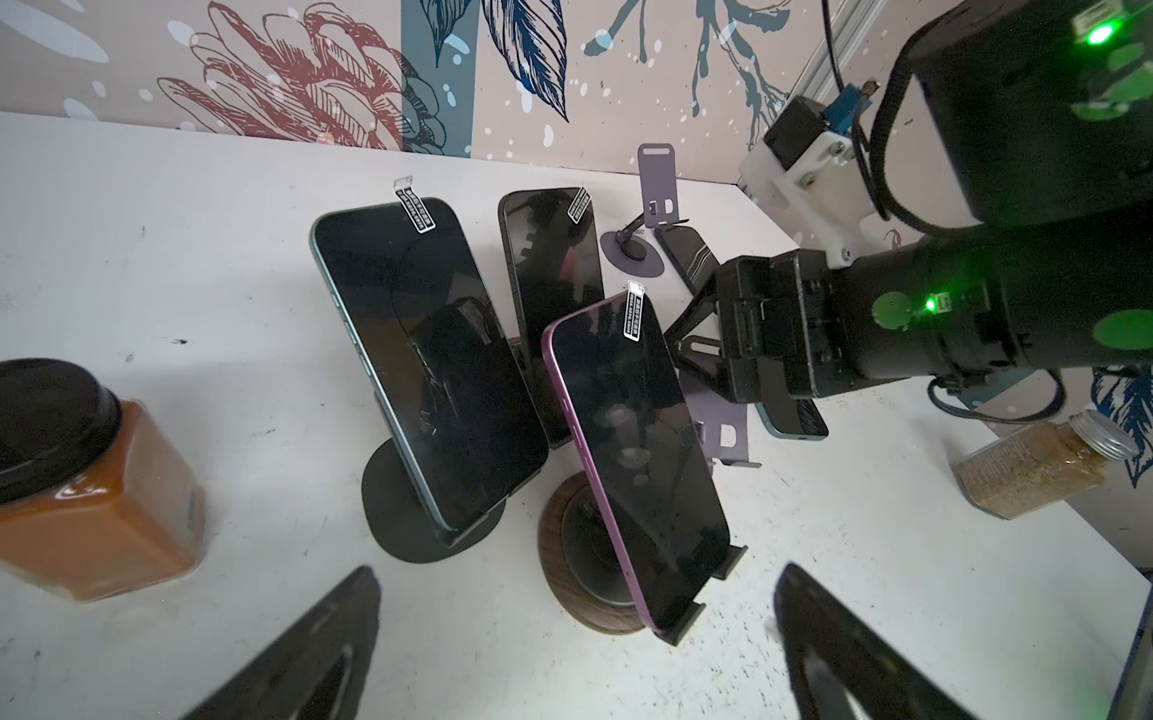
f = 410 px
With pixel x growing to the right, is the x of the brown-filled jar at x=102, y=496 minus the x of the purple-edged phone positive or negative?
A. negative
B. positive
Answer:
A. negative
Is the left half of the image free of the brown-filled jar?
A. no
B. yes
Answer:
A. no
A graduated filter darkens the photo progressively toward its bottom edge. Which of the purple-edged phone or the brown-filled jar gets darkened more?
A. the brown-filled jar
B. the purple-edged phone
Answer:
A. the brown-filled jar
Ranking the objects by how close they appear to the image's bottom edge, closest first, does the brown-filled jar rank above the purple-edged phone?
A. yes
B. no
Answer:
A. yes
